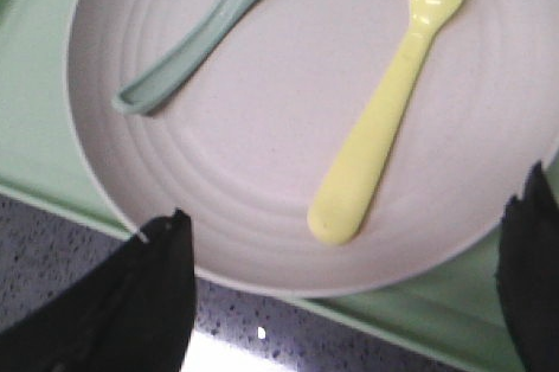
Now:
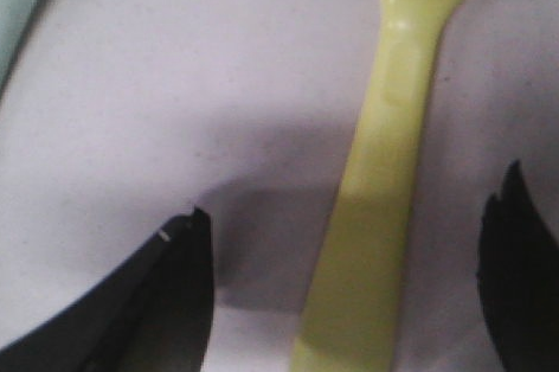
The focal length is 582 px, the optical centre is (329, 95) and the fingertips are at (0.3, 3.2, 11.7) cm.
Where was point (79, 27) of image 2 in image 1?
[276, 8]
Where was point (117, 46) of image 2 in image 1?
[290, 18]
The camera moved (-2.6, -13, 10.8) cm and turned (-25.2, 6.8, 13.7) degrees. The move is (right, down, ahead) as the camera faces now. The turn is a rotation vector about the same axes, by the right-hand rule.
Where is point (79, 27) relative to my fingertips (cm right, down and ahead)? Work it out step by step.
Same point in image 1: (276, 8)
Lens distortion: small
Without the rotation = (276, 8) rotated by (25.2, -6.8, -13.7) degrees = (130, -267)
Disparity in y = -267 − 27 = -294 px
Pixels from centre = -267 − 95 = -362 px
Depth = (focal length × move down − pixels from centre × move ahead) / disparity = (582 × (-13) − (-362) × 10.8) / (-294) = (-7566 − (-3909.6)) / (-294) = -3656.4 / (-294) = 12.4 cm
Right of the camera = (x − centre x) × depth / focal length = (79 − 329) × 12.4 / 582 = -5.3 cm
Down from the camera = (y − centre y) × depth / focal length = (27 − 95) × 12.4 / 582 = -1.4 cm
Offset = (right, down, depth) − fingertips = (-5.3, -1.4, 12.4) − (0.3, 3.2, 11.7) = (-5.6, -4.6, 0.7) cm
If I closed now, would that point be between the fingertips? no
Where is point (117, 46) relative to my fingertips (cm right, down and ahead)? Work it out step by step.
Same point in image 1: (290, 18)
Lens distortion: small
Without the rotation = (290, 18) rotated by (25.2, -6.8, -13.7) degrees = (151, -257)
Disparity in y = -257 − 46 = -303 px
Pixels from centre = -257 − 95 = -352 px
Depth = (focal length × move down − pixels from centre × move ahead) / disparity = (582 × (-13) − (-352) × 10.8) / (-303) = (-7566 − (-3801.6)) / (-303) = -3764.4 / (-303) = 12.4 cm
Right of the camera = (x − centre x) × depth / focal length = (117 − 329) × 12.4 / 582 = -4.5 cm
Down from the camera = (y − centre y) × depth / focal length = (46 − 95) × 12.4 / 582 = -1.0 cm
Offset = (right, down, depth) − fingertips = (-4.5, -1.0, 12.4) − (0.3, 3.2, 11.7) = (-4.8, -4.2, 0.7) cm
If I closed now, would that point be between the fingertips? no
